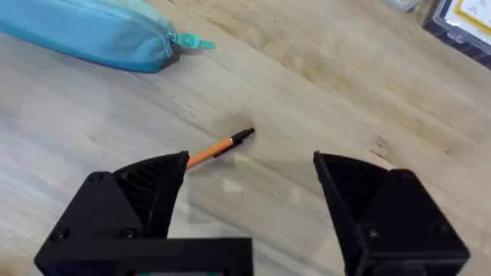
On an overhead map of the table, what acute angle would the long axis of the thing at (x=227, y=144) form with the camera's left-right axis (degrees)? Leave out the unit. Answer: 28
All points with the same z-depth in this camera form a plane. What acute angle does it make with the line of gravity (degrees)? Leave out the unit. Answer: 83
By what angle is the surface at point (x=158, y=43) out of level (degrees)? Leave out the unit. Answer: 65
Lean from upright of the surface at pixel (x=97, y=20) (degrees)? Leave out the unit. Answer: 29
